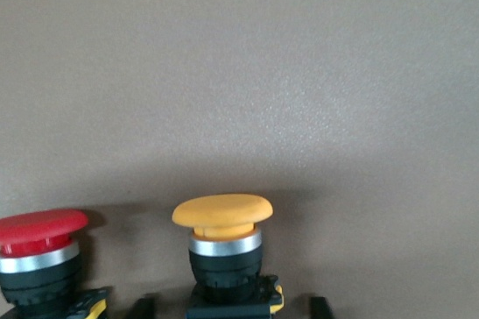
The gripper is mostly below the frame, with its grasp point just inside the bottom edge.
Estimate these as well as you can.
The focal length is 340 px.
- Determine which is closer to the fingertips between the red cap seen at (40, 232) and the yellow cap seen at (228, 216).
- The yellow cap.
